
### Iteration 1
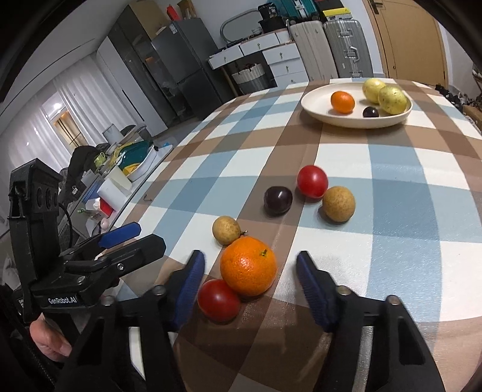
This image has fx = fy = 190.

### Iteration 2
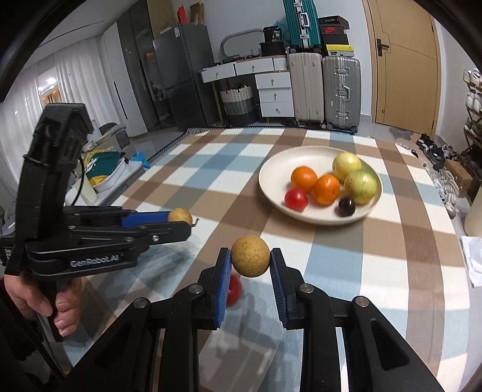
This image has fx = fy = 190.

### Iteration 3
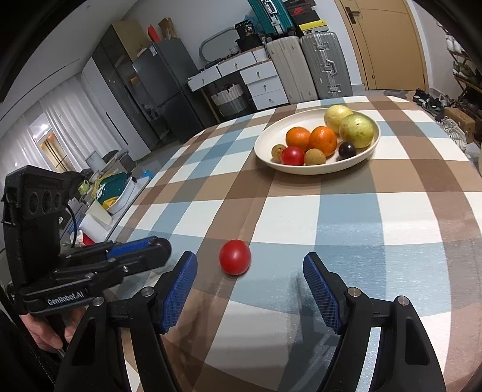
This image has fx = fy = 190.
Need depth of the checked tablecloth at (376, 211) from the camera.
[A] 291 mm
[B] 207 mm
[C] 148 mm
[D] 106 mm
C
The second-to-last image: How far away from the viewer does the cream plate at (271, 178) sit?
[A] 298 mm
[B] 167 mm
A
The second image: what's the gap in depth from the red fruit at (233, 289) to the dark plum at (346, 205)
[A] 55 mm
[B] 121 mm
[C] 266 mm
A
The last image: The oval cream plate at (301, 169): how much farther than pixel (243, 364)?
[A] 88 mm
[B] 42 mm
A
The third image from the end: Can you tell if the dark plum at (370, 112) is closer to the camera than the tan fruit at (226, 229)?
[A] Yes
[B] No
B
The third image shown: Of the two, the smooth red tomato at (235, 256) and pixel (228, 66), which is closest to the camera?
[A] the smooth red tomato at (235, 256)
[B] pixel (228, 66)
A
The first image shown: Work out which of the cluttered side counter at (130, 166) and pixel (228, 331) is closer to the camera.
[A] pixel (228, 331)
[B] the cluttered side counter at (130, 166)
A
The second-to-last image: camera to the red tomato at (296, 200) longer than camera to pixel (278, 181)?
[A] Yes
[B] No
B
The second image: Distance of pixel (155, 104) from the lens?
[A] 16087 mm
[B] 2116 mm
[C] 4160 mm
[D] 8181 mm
B
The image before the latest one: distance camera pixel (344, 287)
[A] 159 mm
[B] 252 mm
A
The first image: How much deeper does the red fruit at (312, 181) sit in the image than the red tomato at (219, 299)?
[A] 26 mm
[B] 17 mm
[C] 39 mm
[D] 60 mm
C
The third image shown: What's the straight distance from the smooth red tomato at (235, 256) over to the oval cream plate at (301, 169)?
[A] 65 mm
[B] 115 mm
B
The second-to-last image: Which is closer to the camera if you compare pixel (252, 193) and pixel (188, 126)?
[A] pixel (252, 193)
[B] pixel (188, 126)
A
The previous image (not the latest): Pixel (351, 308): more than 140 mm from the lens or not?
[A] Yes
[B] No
B
